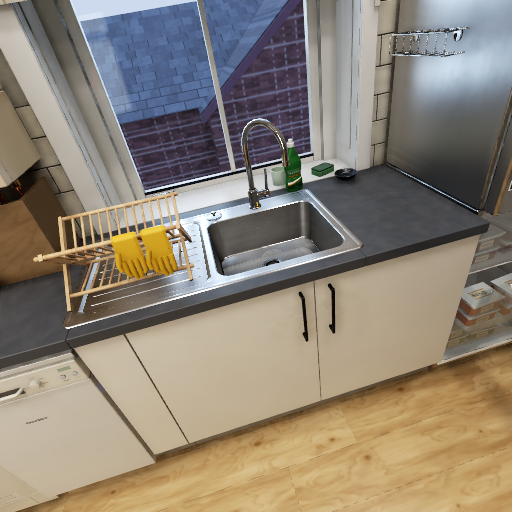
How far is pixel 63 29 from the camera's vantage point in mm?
1136

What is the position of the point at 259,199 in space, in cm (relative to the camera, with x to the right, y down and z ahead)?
(1.6, -25.2, 140.2)

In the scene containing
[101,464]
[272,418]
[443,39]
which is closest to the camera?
[443,39]

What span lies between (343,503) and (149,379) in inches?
35.16

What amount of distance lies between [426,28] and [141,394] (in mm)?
1587

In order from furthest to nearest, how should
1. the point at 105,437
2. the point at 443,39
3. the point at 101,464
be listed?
the point at 101,464
the point at 105,437
the point at 443,39

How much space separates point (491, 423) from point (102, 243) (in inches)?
66.84

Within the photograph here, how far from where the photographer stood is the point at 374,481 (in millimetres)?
1255

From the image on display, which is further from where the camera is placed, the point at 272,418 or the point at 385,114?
the point at 272,418

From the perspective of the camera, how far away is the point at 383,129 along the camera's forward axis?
140.8cm

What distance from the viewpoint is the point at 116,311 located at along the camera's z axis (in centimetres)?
92.8

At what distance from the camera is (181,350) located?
102.4 cm

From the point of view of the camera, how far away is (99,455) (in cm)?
121.1

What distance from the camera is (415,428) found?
138.8 cm

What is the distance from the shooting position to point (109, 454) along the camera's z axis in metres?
1.223

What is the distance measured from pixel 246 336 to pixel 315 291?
27.7 cm

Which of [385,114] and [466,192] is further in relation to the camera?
[385,114]

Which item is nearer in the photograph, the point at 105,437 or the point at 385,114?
the point at 105,437

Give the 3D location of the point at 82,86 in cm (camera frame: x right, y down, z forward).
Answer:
(-68.3, -66.7, 123.9)

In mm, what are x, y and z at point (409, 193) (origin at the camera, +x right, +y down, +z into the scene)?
(604, -246, 1239)

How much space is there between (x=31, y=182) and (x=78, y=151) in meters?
0.224

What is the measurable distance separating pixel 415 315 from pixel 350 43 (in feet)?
3.613

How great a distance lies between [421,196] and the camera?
3.956 feet
